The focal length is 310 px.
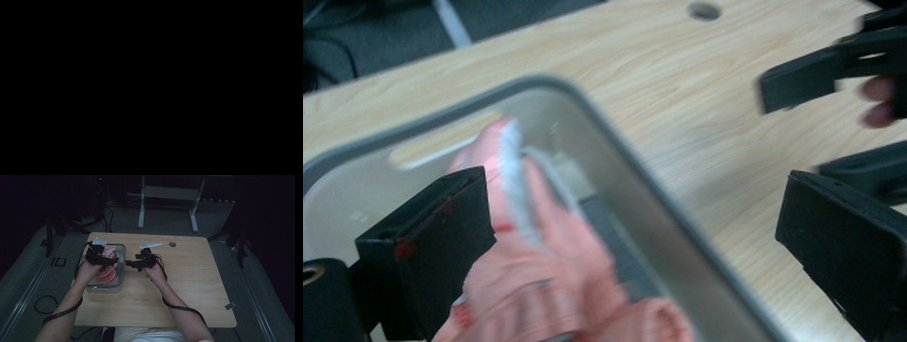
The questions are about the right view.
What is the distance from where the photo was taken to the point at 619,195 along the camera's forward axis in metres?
0.240

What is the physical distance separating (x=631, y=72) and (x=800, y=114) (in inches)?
7.89

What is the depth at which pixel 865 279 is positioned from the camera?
0.210 ft

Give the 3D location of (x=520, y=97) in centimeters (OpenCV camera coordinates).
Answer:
(-6.5, -5.7, 23.7)

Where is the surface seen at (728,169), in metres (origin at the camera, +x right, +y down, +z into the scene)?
(0.122, -0.001, 0.305)

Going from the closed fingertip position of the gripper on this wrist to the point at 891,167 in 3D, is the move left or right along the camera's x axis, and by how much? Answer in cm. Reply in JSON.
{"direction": "right", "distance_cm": 8.8}

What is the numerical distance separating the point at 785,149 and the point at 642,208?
0.201 metres

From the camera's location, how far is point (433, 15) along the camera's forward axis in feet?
4.558

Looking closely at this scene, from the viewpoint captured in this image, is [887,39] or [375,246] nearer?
[375,246]

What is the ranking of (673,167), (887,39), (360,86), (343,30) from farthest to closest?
(343,30) > (360,86) > (673,167) > (887,39)

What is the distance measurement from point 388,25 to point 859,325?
5.768ft

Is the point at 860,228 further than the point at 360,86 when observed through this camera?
No

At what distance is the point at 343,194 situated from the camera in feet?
0.668

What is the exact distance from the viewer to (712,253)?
0.169 m

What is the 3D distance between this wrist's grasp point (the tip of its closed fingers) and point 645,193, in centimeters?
8.8

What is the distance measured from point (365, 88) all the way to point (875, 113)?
1.481 ft

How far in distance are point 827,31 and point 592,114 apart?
1.399 ft

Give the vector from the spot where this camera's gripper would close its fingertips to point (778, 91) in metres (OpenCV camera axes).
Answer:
(0.083, -0.050, 0.051)

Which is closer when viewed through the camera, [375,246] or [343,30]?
[375,246]

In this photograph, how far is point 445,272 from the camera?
2.82 inches

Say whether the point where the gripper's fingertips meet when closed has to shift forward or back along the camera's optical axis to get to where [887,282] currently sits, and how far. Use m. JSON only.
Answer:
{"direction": "back", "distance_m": 0.055}

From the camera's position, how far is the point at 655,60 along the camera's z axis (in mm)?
388

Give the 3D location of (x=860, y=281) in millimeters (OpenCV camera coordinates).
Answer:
(54, 23, 65)

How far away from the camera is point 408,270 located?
6.0 cm

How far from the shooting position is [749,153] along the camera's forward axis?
0.317 metres

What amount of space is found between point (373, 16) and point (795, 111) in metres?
1.725

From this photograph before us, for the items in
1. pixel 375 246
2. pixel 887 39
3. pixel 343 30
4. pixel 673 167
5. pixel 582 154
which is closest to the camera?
pixel 375 246
